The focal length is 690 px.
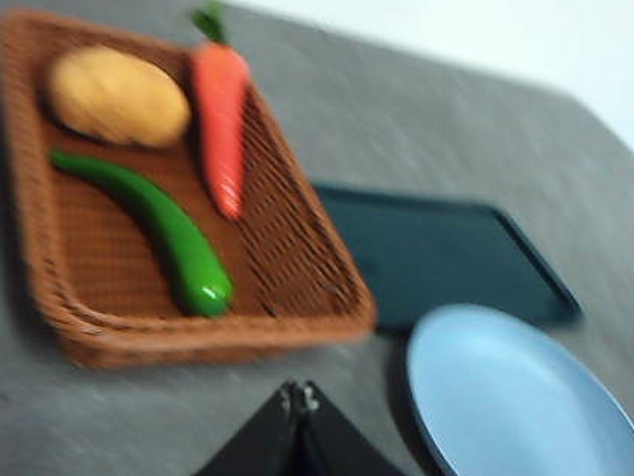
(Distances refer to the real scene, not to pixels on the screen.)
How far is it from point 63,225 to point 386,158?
1.248 feet

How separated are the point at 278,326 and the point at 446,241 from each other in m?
0.31

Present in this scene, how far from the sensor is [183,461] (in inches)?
13.80

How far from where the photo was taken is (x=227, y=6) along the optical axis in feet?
2.64

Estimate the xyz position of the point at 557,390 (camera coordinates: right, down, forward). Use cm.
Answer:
(18.8, 11.9, 54.2)

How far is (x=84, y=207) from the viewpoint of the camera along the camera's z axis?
1.427 ft

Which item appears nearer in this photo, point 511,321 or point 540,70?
point 511,321

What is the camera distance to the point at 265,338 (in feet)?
1.16

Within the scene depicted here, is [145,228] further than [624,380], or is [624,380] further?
[624,380]

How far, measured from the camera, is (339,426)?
109 millimetres

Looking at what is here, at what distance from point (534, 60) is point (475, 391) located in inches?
29.66

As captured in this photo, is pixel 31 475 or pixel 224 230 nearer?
pixel 31 475

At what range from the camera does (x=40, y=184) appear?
0.35 m

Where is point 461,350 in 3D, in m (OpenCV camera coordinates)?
(0.109, 0.085, 0.522)

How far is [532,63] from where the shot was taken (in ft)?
3.63

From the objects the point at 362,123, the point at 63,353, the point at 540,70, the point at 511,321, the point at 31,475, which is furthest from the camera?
the point at 540,70

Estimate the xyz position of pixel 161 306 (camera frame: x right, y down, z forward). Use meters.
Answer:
(-0.091, 0.040, 0.403)

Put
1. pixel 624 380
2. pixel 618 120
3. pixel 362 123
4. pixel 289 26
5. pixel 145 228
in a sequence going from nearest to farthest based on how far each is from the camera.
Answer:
pixel 145 228 < pixel 624 380 < pixel 362 123 < pixel 289 26 < pixel 618 120

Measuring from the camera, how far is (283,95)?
711 millimetres

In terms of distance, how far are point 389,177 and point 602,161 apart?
488 mm

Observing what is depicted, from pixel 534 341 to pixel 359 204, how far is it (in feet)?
0.61

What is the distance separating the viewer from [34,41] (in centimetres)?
47.6

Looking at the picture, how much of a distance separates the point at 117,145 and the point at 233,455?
42.9 cm
